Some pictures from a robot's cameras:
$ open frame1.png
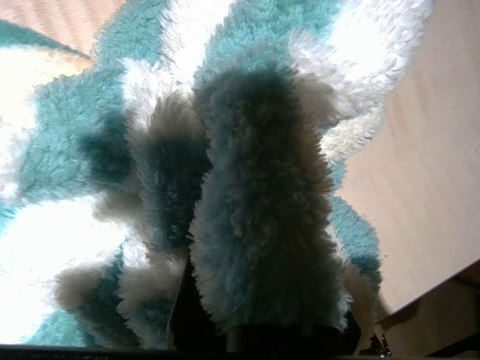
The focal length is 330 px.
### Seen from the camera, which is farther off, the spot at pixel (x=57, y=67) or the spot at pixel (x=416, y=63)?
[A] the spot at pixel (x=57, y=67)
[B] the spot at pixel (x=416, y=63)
B

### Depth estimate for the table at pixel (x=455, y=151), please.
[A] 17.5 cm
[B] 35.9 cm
A

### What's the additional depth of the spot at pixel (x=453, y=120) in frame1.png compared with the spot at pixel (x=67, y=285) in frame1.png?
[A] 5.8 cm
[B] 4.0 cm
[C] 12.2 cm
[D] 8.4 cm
A

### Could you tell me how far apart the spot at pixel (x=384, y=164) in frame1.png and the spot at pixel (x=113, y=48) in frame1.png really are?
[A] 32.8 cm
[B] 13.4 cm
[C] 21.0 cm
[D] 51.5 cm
B

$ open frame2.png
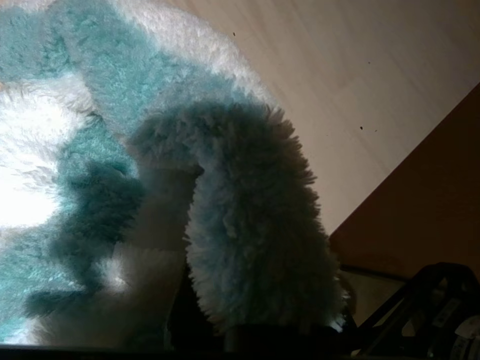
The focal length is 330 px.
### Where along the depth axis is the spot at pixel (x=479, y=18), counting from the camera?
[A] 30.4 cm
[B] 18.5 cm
A

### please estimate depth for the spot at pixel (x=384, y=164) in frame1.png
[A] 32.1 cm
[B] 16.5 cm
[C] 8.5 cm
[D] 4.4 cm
B

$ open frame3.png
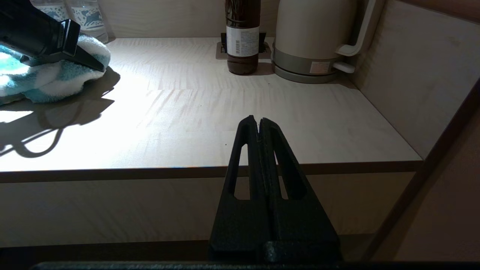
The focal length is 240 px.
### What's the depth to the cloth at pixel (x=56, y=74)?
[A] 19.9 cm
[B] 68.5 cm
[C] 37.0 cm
C

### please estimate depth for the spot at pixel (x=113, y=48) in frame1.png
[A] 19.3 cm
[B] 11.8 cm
B

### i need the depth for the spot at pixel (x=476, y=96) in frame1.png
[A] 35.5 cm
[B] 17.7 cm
B

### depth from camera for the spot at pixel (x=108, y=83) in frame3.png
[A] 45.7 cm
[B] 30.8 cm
A

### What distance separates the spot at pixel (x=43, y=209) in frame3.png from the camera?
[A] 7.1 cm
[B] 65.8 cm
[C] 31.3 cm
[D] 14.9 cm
C

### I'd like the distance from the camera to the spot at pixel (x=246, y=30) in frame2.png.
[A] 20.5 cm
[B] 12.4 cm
A

